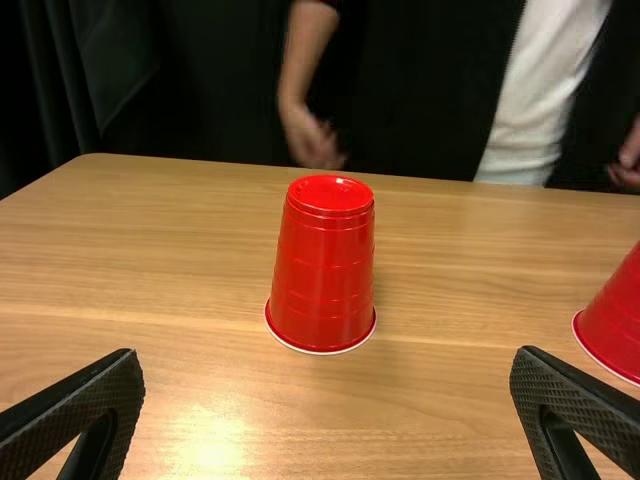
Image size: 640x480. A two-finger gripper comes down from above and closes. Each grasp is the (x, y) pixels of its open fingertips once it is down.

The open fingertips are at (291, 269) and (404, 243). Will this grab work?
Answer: No

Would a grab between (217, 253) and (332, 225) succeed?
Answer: No

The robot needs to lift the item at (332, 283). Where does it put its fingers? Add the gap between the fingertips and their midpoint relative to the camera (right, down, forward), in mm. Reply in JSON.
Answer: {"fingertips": [[266, 230], [387, 240]], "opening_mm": 87, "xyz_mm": [2, -2, 281]}

